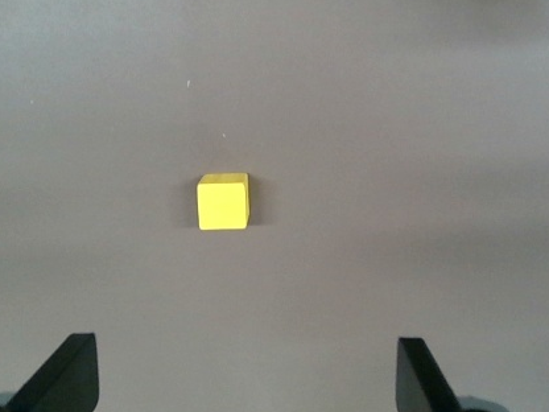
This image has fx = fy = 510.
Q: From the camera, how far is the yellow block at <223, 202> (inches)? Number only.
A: 20.8
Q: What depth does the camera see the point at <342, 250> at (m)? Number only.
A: 0.596
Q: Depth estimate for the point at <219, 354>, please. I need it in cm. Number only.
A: 63.9
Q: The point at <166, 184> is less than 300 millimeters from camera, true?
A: Nope.
